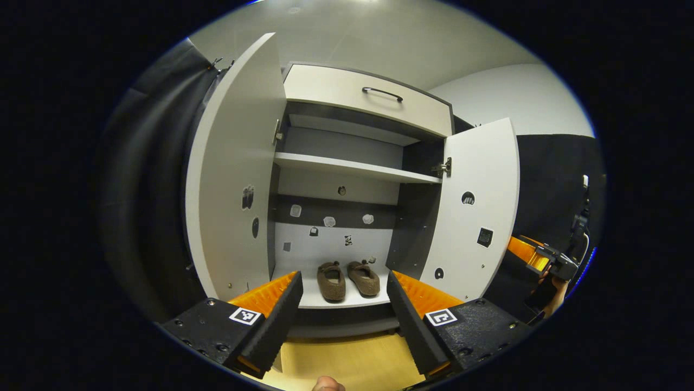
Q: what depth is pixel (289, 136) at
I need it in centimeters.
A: Roughly 57.0 cm
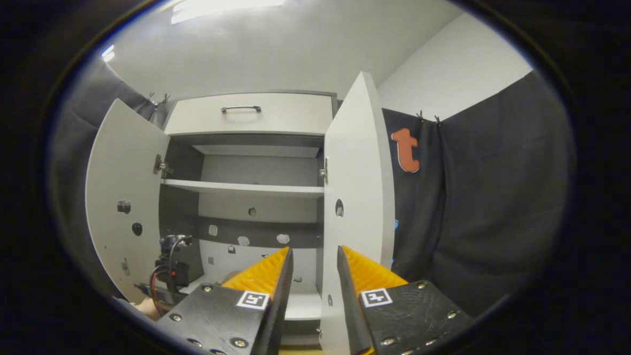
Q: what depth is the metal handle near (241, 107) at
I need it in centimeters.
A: Roughly 40.3 cm
